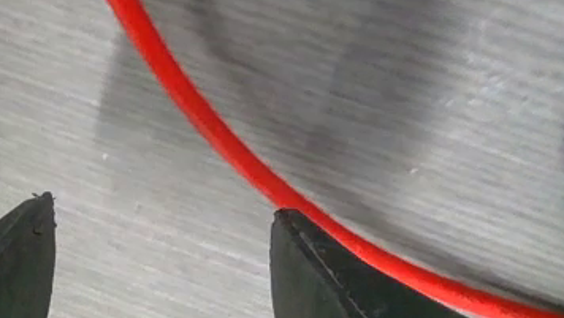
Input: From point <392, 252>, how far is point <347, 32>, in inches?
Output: 2.3 inches.
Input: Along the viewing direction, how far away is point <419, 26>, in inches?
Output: 5.7 inches.
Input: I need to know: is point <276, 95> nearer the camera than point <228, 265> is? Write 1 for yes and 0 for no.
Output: 1
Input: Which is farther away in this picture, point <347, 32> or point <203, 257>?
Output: Point <203, 257>.
